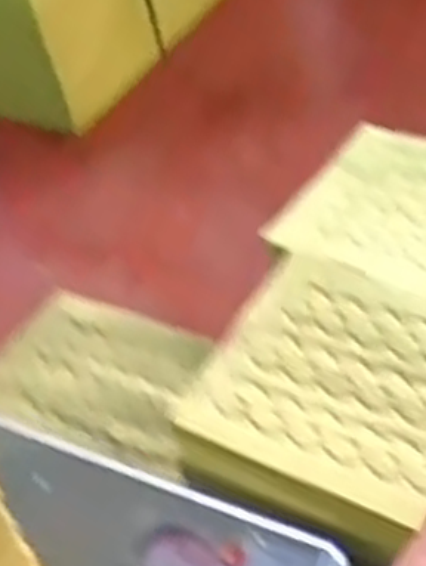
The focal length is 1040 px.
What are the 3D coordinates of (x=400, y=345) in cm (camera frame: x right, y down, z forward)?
(8.3, 2.8, 46.0)

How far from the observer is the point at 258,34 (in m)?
0.84

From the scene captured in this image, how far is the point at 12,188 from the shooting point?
0.73 meters

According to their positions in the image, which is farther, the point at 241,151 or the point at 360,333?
the point at 241,151

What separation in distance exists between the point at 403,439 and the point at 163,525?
0.338 feet

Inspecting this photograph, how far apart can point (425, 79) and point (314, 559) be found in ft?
1.55

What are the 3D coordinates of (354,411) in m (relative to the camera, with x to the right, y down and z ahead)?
(0.060, 0.054, 0.440)

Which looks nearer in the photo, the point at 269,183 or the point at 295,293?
the point at 295,293

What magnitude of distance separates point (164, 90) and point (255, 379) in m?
0.35

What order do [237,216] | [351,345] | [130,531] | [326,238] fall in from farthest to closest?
[237,216], [326,238], [351,345], [130,531]

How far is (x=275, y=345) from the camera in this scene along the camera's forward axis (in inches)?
18.60

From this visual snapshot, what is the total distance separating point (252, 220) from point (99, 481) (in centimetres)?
28.7

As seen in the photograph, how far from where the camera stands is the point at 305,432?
437mm

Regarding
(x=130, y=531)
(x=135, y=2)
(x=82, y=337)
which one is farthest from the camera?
(x=135, y=2)

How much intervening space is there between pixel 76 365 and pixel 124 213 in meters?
0.13

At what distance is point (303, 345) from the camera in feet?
1.54

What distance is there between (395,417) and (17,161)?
1.351 ft

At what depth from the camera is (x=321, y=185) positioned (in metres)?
0.55

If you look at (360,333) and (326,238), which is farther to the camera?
(326,238)

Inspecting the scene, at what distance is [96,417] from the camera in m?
0.58

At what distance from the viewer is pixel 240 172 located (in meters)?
0.71

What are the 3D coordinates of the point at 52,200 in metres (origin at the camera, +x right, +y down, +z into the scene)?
(-0.108, -0.056, 0.708)

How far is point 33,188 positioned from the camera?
72.4 centimetres
